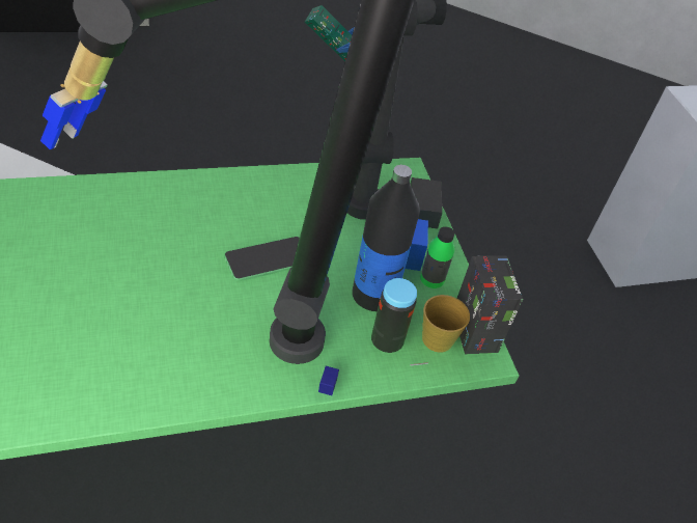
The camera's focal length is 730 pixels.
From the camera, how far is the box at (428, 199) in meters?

Roughly 1.54 m

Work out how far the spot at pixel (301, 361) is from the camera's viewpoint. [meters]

Roughly 1.27 m

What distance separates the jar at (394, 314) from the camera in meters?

Roughly 1.23 m

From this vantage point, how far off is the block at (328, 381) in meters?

Roughly 1.23 m

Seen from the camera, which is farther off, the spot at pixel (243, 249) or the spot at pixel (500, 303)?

The spot at pixel (243, 249)

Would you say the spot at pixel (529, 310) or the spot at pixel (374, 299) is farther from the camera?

The spot at pixel (529, 310)

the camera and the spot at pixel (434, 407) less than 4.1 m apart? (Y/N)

Y

